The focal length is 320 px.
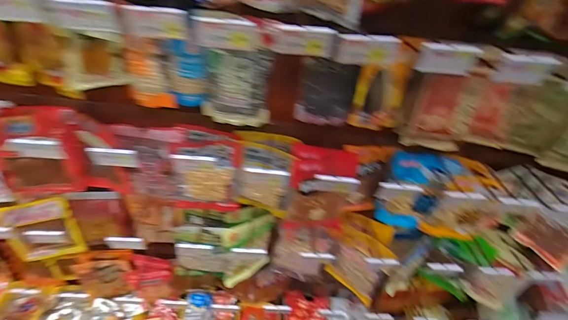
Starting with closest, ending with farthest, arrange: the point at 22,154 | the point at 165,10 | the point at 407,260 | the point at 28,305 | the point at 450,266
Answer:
the point at 165,10
the point at 22,154
the point at 450,266
the point at 407,260
the point at 28,305

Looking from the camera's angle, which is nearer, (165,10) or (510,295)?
(165,10)

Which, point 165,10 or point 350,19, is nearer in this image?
point 165,10

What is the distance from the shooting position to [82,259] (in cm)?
110.1

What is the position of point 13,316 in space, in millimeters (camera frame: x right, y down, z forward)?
(-1034, 597, 1215)

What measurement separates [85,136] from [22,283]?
2.815 ft

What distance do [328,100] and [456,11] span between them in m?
0.353

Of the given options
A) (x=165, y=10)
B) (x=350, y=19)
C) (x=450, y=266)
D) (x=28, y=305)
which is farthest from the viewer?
(x=28, y=305)

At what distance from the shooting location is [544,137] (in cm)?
77.1

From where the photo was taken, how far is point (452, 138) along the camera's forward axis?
73.6 cm

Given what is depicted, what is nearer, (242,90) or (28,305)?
(242,90)

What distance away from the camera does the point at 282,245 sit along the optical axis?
102.6cm

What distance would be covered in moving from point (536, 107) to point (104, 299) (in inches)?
59.31

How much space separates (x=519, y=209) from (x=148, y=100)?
3.402ft

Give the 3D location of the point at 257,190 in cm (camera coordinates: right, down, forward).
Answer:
(-7.2, 8.2, 84.7)

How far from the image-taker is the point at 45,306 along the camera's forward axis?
118.2 cm

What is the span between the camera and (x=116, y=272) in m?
1.138

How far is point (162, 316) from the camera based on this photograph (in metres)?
1.255

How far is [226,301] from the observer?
4.285ft

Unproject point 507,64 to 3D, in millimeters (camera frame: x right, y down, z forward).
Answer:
(349, -148, 495)

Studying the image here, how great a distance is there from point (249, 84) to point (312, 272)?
0.692 m

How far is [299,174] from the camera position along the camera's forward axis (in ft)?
2.516

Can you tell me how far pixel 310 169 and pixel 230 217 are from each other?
346 mm
